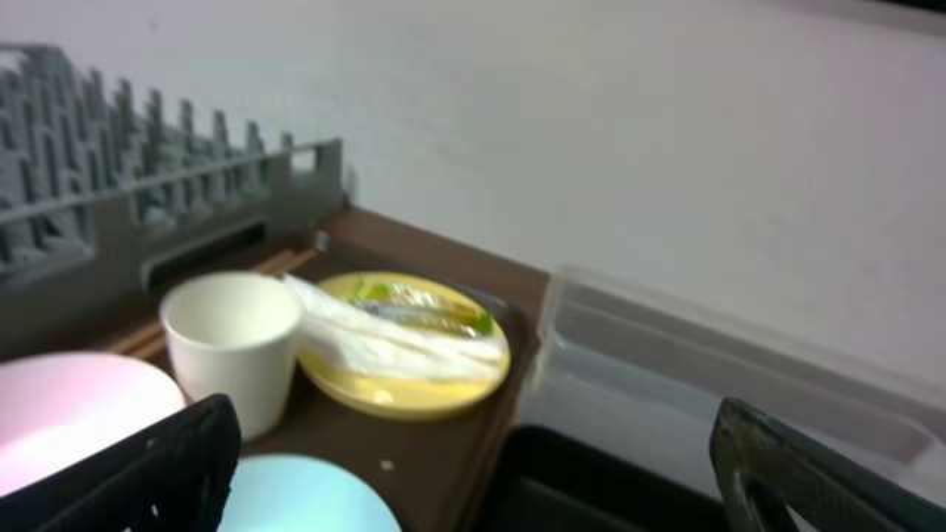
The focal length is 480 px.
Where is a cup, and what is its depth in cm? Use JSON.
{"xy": [231, 312], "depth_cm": 30.6}
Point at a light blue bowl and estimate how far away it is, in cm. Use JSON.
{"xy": [293, 492], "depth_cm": 24.3}
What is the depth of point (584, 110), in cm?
55.1
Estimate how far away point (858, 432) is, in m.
0.387
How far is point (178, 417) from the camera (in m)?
0.080
